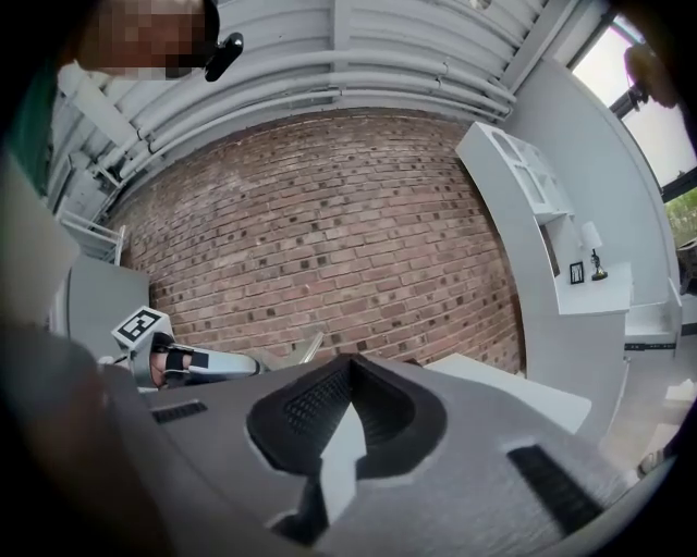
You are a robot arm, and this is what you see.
The camera is separated from the spot at column 441, row 214 by 82.2cm.
From where the picture was taken, the spot at column 347, row 254 is about 75.4cm away.
As the crow flies, the spot at column 418, row 139 to the spot at column 441, row 214 is 65.0cm.
Comparing the spot at column 418, row 139 with the spot at column 422, row 222, the nearer to the camera is the spot at column 422, row 222.
Along the camera's viewing axis, the spot at column 466, row 359 is 56.4cm out.
The z-distance from the camera to the spot at column 380, row 287 is 73.4cm.
The depth at the spot at column 388, row 292 is 73.2cm.
